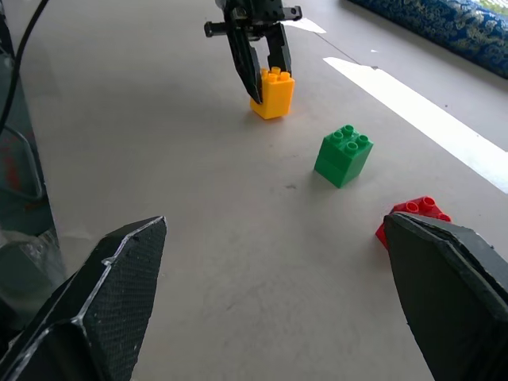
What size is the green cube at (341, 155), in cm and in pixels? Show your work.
Actual size ≈ 4.7 cm
Opposite edges: (326, 178), (358, 131)
Apparent size = sqrt((358 - 326)^2 + (178 - 131)^2) = 57 px
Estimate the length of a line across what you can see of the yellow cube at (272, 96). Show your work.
Actual size ≈ 4.8 cm
Opposite edges: (265, 119), (282, 71)
Apparent size = sqrt((282 - 265)^2 + (119 - 71)^2) = 51 px
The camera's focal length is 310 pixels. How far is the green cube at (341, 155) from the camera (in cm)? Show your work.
Distance = focal length * actual size / apparent size = 310 * 4.7 / 57 = 25.6 cm
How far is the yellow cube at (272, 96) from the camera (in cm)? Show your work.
Distance = focal length * actual size / apparent size = 310 * 4.8 / 51 = 29.2 cm
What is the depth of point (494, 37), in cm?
43.9
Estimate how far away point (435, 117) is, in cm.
35.0
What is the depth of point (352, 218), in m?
0.245
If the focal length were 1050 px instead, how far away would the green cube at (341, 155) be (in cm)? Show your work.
Distance = focal length * actual size / apparent size = 1050 * 4.7 / 57 = 86.6 cm
